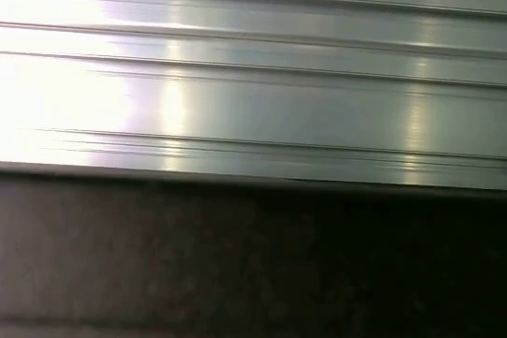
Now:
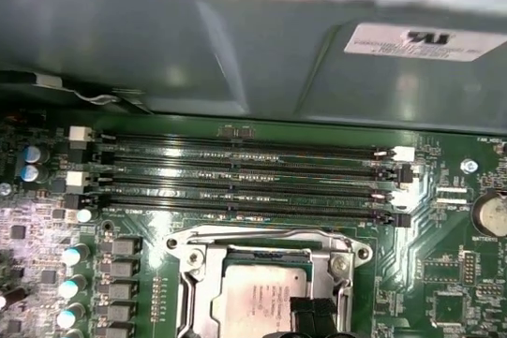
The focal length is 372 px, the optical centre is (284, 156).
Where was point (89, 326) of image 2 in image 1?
out of view
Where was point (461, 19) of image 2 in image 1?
moved
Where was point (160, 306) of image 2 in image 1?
out of view
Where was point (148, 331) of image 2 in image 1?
out of view
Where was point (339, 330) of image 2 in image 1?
out of view
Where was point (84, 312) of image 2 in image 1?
out of view
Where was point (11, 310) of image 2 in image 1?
out of view
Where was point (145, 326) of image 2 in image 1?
out of view
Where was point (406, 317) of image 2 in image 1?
out of view
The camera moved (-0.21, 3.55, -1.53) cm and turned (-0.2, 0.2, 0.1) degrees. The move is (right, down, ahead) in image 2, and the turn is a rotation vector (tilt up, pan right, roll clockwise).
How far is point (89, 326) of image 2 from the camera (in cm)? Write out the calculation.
Match in image 1: out of view, so can't triangulate
Depth by eye: about 17.8 cm
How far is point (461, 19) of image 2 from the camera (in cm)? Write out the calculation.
Match in image 1: it moved, so can't triangulate
Depth by eye: about 6.5 cm
